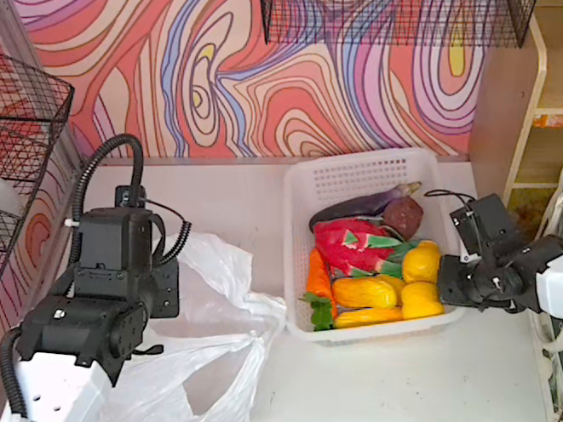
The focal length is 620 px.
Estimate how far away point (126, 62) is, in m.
1.108
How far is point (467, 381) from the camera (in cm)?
94.3
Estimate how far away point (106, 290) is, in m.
0.565
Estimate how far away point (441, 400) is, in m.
0.920
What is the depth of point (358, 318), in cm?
95.1
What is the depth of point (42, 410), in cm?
46.8
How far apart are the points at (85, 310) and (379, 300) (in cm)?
50.0
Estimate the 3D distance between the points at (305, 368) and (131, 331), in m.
0.428
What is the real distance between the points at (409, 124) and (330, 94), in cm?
17.1
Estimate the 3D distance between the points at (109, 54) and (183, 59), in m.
0.126
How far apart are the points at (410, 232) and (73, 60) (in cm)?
66.2
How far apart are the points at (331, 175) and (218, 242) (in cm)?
32.5
